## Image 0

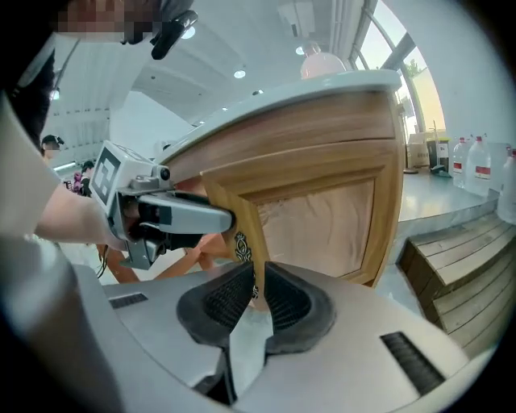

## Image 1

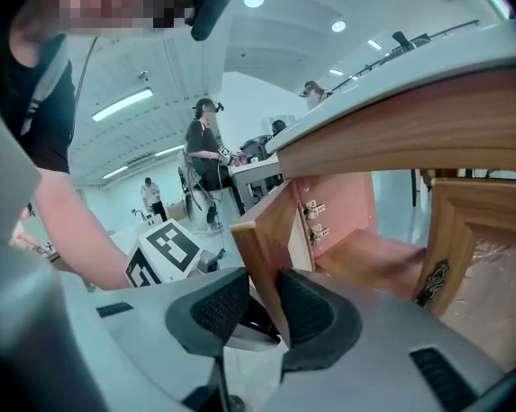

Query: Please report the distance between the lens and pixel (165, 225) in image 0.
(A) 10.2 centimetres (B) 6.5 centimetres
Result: (A) 10.2 centimetres
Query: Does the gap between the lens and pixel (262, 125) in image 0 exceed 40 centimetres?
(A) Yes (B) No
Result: (B) No
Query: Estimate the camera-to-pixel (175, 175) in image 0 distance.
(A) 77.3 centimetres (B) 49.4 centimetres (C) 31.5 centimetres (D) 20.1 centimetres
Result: (C) 31.5 centimetres
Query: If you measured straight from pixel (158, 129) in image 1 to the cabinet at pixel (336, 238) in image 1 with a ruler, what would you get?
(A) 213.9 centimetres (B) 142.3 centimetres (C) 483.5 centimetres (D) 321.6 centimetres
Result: (C) 483.5 centimetres
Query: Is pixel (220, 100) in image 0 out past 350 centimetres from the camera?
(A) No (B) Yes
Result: (B) Yes
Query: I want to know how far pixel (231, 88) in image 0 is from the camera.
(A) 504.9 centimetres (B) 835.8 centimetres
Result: (A) 504.9 centimetres
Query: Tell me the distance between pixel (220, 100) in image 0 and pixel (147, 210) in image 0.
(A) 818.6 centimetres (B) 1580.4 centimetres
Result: (A) 818.6 centimetres
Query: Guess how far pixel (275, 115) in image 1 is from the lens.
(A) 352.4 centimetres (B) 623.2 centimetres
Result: (A) 352.4 centimetres
